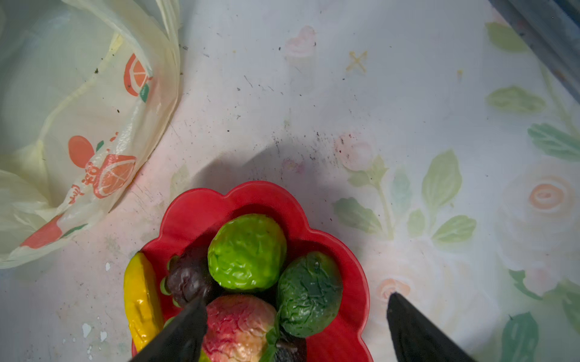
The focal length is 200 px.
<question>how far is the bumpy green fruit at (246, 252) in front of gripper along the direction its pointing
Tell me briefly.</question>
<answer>6.5 centimeters from the fingertips.</answer>
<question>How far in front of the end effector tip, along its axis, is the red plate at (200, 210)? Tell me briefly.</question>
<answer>12.2 centimeters in the pointing direction.</answer>
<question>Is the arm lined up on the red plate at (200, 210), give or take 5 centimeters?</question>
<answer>No.</answer>
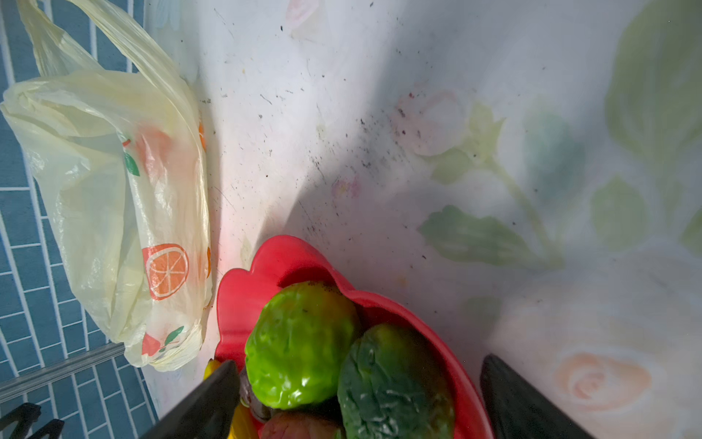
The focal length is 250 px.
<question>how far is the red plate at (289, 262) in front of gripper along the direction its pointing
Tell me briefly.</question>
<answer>7.0 centimeters from the fingertips.</answer>
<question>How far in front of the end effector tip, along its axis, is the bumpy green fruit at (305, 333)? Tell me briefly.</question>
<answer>2.9 centimeters in the pointing direction.</answer>
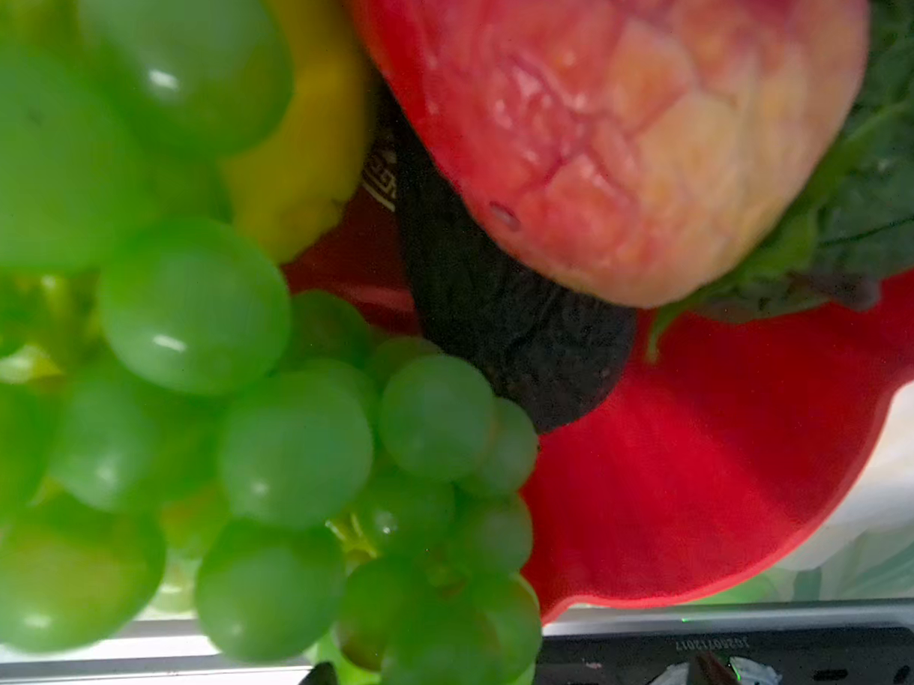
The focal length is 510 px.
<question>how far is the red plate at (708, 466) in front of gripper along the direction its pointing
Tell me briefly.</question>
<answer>5.2 centimeters from the fingertips.</answer>
